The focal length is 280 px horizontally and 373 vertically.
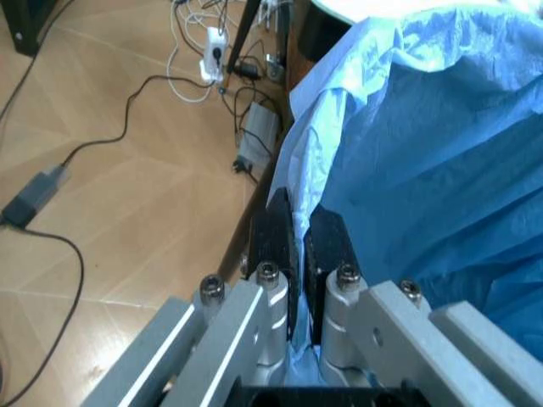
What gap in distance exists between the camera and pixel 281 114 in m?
1.345

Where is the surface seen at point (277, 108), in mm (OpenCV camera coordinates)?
(29, -360, 1352)

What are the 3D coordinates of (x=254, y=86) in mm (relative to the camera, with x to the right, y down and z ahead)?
(-80, -441, 1357)

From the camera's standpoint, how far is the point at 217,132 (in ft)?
3.797

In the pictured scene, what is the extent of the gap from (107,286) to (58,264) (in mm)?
135

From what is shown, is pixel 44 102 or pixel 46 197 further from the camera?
pixel 44 102

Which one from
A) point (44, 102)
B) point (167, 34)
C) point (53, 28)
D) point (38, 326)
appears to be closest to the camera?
point (38, 326)

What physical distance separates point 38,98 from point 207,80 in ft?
2.024

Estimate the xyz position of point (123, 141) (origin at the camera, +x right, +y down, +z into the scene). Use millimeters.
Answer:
(-531, -174, 981)

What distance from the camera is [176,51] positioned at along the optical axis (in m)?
1.260

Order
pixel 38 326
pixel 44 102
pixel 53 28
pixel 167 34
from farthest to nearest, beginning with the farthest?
pixel 167 34
pixel 53 28
pixel 44 102
pixel 38 326

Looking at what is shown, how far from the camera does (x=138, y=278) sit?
0.825 meters

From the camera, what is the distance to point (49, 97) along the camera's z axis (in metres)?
0.943

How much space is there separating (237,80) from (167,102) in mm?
361

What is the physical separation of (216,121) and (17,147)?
2.173 ft

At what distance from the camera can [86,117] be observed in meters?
0.965

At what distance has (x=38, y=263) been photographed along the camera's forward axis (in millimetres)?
744

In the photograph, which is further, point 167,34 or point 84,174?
point 167,34

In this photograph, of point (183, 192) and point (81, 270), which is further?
point (183, 192)

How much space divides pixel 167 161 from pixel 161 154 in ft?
0.102

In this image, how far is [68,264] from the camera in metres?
0.769

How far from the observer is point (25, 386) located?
643 millimetres

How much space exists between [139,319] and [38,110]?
2.107 feet
